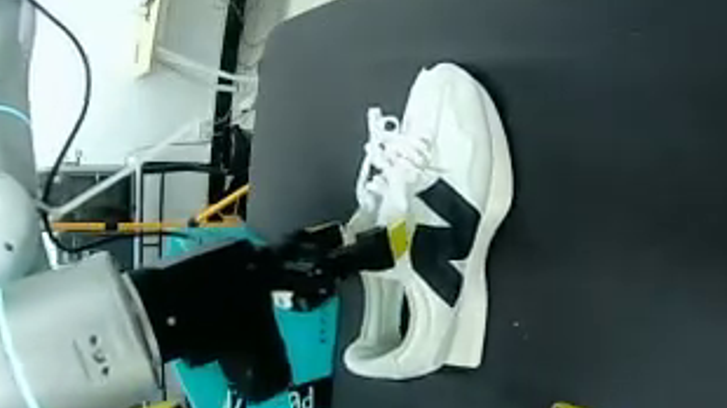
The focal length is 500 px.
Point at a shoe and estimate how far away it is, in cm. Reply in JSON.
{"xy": [439, 162], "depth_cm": 40.7}
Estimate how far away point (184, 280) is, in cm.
27.4
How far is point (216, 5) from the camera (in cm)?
317.8
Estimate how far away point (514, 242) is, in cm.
41.9
